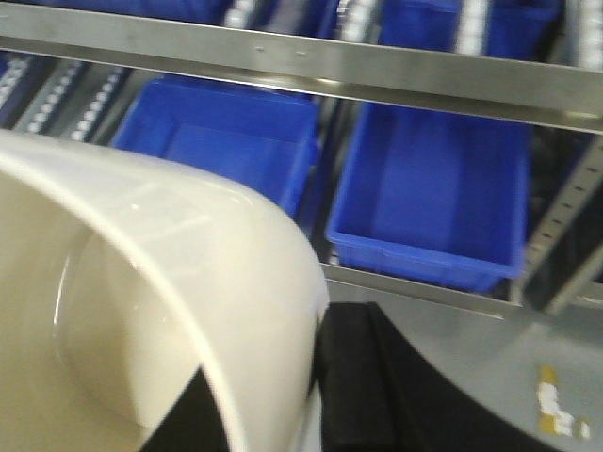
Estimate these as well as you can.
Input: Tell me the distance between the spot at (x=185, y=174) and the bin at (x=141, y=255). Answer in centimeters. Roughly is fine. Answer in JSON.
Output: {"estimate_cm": 4}
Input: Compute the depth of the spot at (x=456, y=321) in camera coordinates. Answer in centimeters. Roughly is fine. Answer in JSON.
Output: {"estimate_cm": 101}
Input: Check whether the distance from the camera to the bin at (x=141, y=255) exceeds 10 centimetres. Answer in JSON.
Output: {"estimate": false}
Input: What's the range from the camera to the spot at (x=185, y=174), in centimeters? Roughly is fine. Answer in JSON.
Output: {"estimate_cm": 12}
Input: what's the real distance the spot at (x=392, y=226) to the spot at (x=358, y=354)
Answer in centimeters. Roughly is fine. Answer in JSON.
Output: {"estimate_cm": 97}
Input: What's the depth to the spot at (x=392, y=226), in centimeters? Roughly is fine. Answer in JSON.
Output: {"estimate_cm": 104}
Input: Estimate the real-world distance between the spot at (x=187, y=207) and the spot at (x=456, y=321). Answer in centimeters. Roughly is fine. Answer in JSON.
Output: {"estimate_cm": 100}
